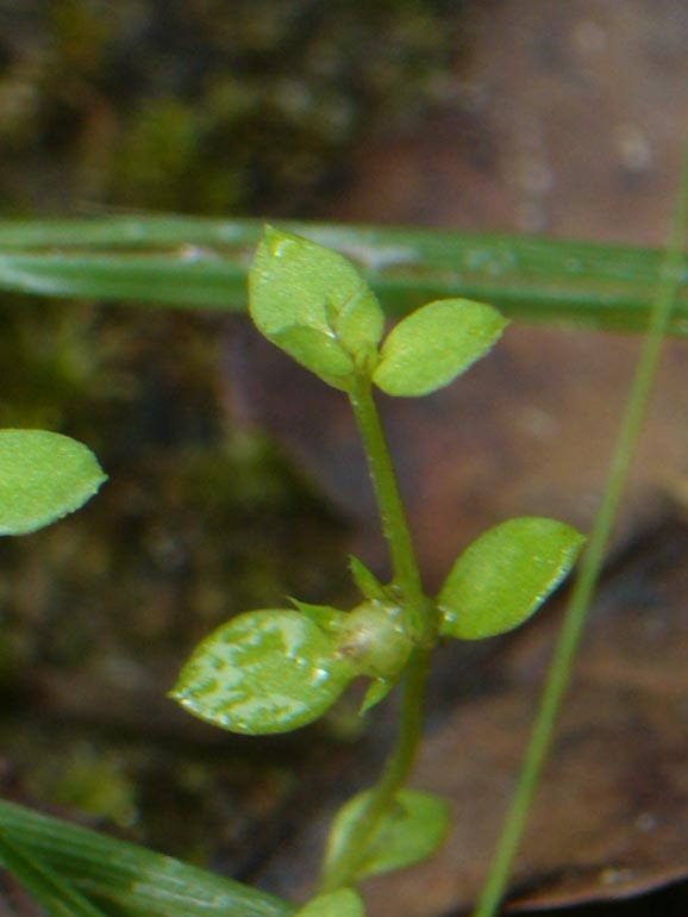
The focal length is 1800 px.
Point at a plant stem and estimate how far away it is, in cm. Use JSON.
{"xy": [418, 657], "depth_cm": 7.7}
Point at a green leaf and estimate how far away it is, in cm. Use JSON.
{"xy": [264, 673], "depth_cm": 7.7}
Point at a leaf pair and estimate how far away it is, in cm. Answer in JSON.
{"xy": [356, 323], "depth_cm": 7.4}
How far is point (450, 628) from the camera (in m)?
0.08
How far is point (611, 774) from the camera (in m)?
0.10
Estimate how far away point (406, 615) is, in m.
0.07
